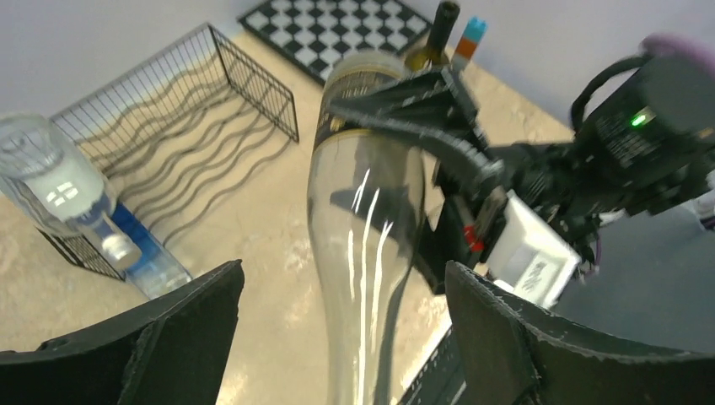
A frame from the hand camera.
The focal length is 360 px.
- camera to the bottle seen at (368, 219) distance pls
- 21.1 cm
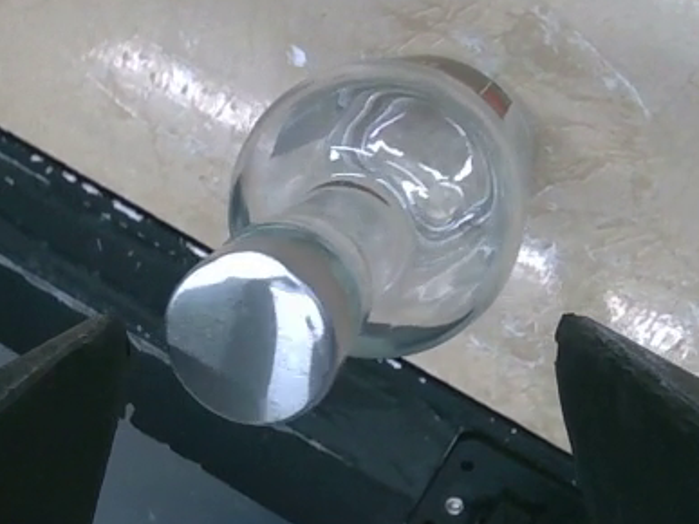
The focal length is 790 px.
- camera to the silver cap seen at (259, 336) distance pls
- 13.9 cm
